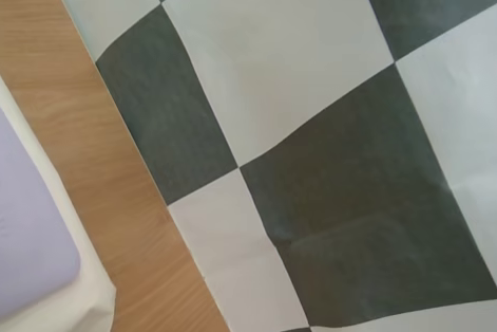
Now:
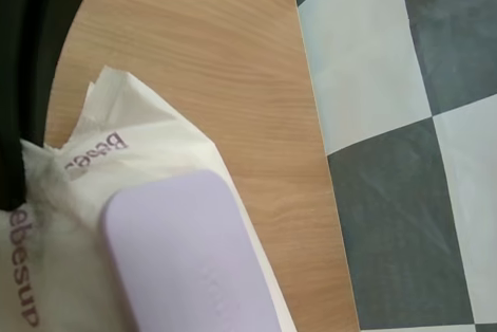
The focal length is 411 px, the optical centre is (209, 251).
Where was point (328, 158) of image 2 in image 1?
[96, 64]
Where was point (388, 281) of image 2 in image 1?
[174, 157]
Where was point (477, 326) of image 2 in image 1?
[240, 168]
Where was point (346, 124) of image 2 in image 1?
[100, 28]
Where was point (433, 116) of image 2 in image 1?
[161, 3]
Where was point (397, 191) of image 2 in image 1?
[157, 78]
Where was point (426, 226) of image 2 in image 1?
[186, 100]
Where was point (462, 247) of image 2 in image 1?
[214, 109]
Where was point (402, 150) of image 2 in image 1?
[149, 40]
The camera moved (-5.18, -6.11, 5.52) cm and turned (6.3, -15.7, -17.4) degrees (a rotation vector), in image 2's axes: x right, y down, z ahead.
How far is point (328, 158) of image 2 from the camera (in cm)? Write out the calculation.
Same point in image 1: (96, 64)
Lens distortion: small
With the camera's turn undone = (96, 64) rotated by (-6.3, 15.7, 17.4) degrees = (262, 112)
Shift in x = 262 - 328 = -66 px
Pixels from centre = 262 - 209 = 53 px
Depth = (focal length * move right - pixels from centre * move ahead) / shift = (411 * (-5.18) - 53 * 5.52) / (-66) = (-2128.98 - 292.56) / (-66) = -2421.54 / (-66) = 36.7 cm
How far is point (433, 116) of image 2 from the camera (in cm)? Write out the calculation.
Same point in image 1: (161, 3)
Lens distortion: small
With the camera's turn undone = (161, 3) rotated by (-6.3, 15.7, 17.4) degrees = (340, 68)
Shift in x = 340 - 433 = -93 px
Pixels from centre = 340 - 209 = 131 px
Depth = (focal length * move right - pixels from centre * move ahead) / shift = (411 * (-5.18) - 131 * 5.52) / (-93) = (-2128.98 - 723.12) / (-93) = -2852.1 / (-93) = 30.7 cm
